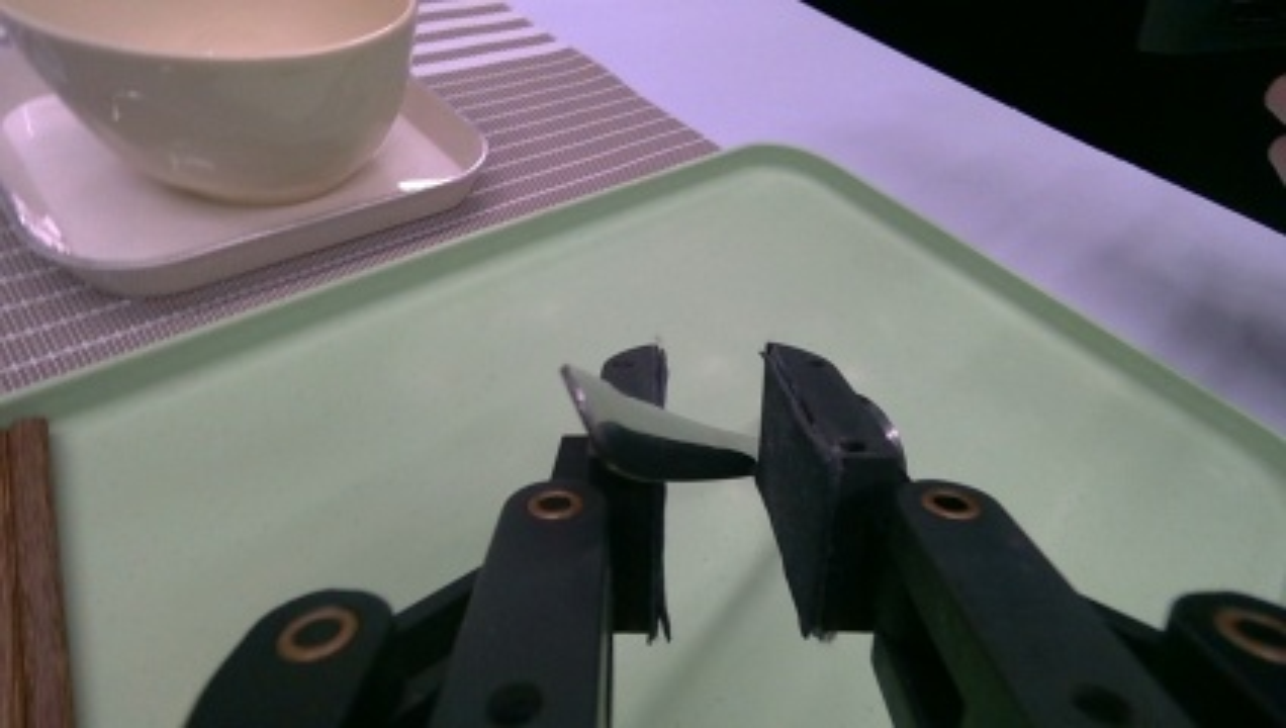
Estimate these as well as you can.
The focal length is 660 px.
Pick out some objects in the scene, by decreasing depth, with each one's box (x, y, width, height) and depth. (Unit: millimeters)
1. striped placemat: [0, 0, 716, 394]; 325 mm
2. white rectangular plate: [0, 49, 488, 248]; 223 mm
3. white bowl: [0, 0, 416, 203]; 188 mm
4. light green tray: [0, 146, 1286, 582]; 183 mm
5. brown wooden chopsticks: [0, 419, 73, 309]; 128 mm

